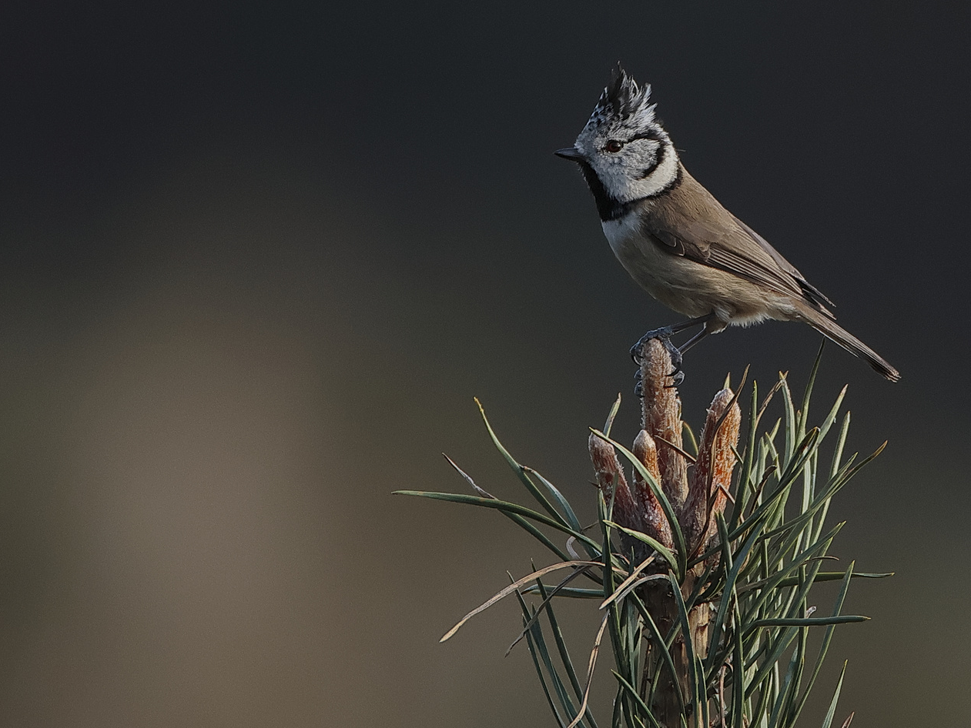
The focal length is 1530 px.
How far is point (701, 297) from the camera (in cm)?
40.8
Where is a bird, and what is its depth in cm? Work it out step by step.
Position in the image: (688, 232)
Edge pixels: (586, 125), (890, 379)
Apparent span = sqrt((890 - 586)**2 + (379 - 125)**2) = 396 px
Actual span ~ 10.6 cm
Depth = focal length * actual span / apparent span = 1530 * 10.6 / 396 = 41.0 cm
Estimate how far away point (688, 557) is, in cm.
23.9
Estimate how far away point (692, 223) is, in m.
0.41
